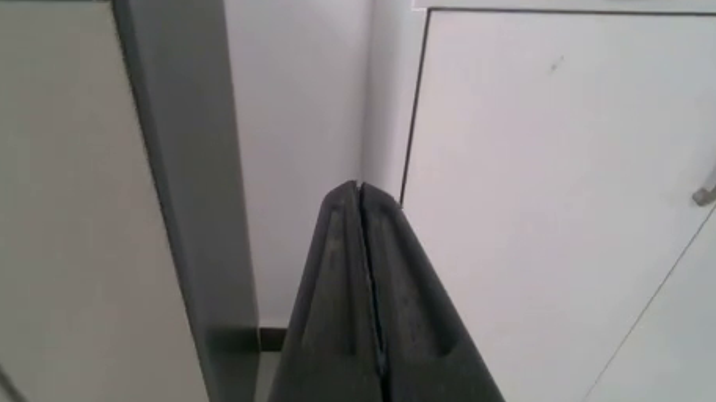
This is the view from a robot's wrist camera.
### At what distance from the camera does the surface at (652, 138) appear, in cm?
It's about 32.8 centimeters away.

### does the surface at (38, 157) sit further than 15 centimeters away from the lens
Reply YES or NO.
YES

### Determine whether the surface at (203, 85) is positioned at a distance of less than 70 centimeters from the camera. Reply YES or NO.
YES

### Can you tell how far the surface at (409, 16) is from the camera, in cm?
Its depth is about 28.2 centimeters.

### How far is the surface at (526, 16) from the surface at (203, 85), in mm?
About 272 millimeters apart.

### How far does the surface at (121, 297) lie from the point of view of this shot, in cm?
About 42.0 centimeters.

